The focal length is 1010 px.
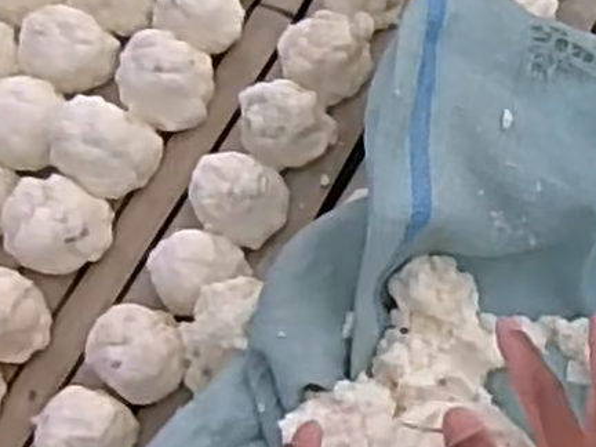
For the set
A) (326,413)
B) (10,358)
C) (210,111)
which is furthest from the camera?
(210,111)

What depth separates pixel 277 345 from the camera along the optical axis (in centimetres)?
68.9

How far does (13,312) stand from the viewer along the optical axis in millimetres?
759

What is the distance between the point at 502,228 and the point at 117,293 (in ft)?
1.00

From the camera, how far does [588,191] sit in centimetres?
72.8

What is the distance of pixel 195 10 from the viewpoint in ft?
2.74

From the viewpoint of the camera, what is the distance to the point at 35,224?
781mm

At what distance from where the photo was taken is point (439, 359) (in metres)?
0.71

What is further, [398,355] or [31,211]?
[31,211]

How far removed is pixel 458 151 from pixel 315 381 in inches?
7.51

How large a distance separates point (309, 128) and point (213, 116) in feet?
0.32

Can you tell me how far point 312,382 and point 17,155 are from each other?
1.004 ft

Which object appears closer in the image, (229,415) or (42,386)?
(229,415)

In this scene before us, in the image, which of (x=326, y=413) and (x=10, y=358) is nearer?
(x=326, y=413)

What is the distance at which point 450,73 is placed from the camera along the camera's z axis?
715mm

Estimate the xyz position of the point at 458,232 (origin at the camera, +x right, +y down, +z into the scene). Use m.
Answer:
(0.117, 0.006, 0.727)

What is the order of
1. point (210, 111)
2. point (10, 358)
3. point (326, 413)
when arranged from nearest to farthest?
point (326, 413) → point (10, 358) → point (210, 111)

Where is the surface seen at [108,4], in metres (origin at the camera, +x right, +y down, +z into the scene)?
(-0.154, -0.179, 0.864)

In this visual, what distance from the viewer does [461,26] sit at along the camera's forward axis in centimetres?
72.4

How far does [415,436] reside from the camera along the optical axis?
0.48m

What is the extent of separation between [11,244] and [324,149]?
0.806ft

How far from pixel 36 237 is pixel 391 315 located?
26.9cm

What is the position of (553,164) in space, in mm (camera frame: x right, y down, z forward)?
(187, -43, 725)
